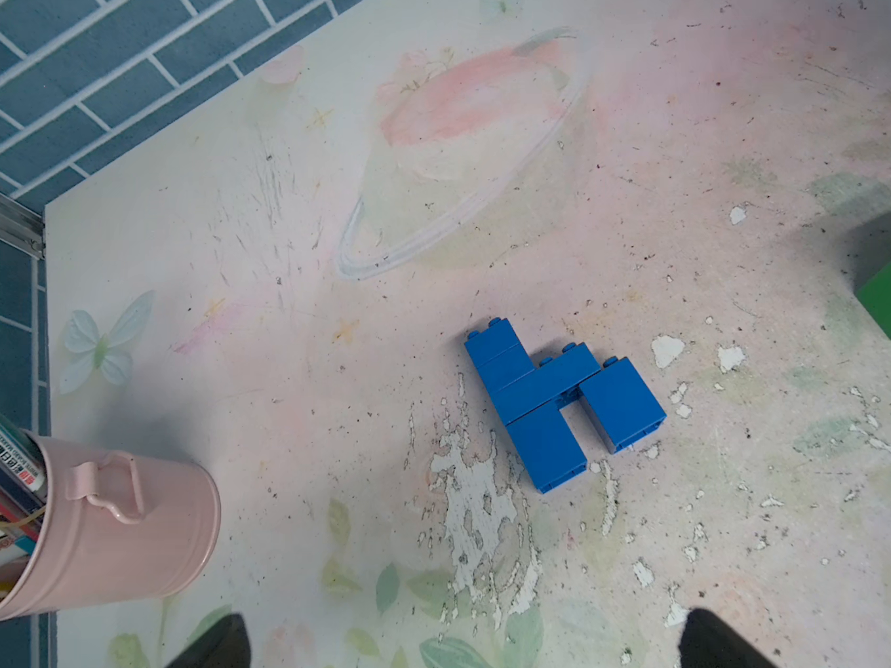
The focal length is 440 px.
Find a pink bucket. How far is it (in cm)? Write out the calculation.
Position in the image: (132, 521)
Opposite edges: (50, 437), (78, 606)
Size in the image = sqrt((78 - 50)^2 + (606 - 437)^2) = 171 px
Real size: about 9.3 cm
Depth = focal length * real size / size in the image = 440 * 9.3 / 171 = 23.9 cm
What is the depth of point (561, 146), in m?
0.339
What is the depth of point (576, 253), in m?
0.310
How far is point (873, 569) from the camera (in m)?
0.221
